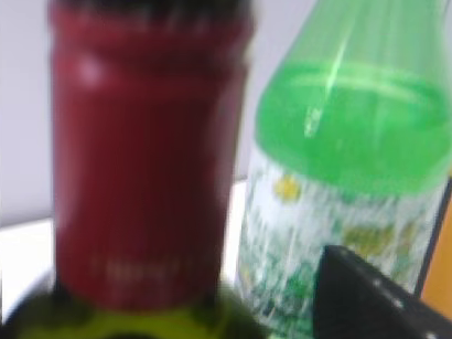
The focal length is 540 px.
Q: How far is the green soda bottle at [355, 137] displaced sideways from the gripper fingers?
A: Right: 5.8 cm
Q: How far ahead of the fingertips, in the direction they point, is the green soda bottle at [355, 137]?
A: 4.7 cm
